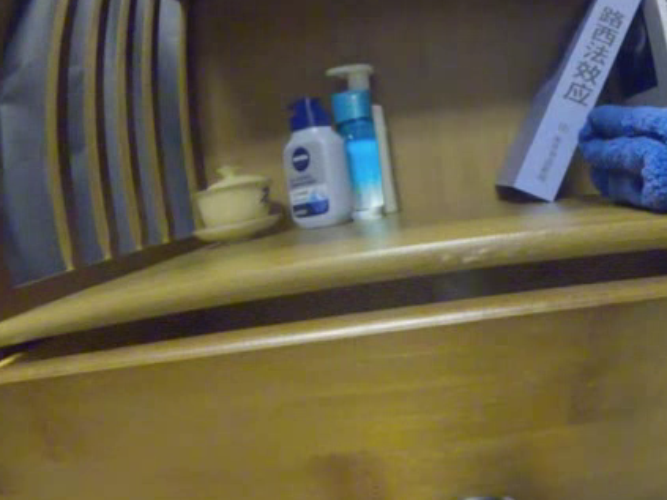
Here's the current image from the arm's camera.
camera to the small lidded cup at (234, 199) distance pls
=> Maybe 50.2 cm.
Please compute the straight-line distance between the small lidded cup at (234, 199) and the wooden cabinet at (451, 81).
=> I'd say 27.0 cm.
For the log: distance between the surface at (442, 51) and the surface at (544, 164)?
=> I'd say 25.0 cm.
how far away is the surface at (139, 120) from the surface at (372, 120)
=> 23.8 cm or so.
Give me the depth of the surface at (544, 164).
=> I'd say 37.3 cm.
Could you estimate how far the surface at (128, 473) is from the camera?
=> 16.5 cm or so.
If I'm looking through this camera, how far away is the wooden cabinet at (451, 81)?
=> 54.0 cm.
